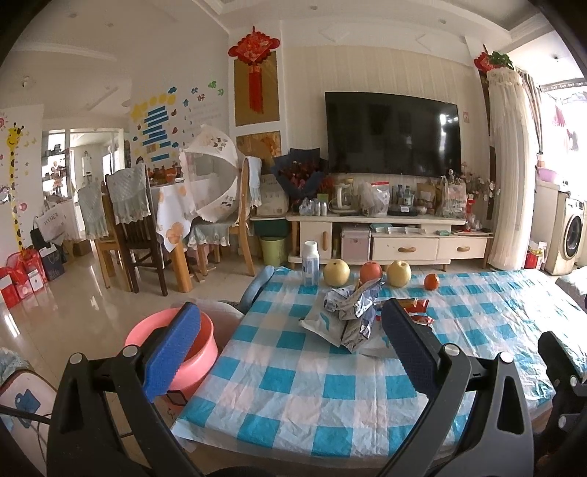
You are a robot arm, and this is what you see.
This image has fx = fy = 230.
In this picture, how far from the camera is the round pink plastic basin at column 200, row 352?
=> Approx. 13.4 inches
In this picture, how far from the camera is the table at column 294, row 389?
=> Approx. 12.8 inches
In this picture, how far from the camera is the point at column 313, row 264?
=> Approx. 25.8 inches
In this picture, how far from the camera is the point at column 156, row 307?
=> Approx. 51.3 inches
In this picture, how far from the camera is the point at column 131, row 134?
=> Approx. 82.0 inches
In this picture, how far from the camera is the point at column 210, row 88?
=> Approx. 69.7 inches
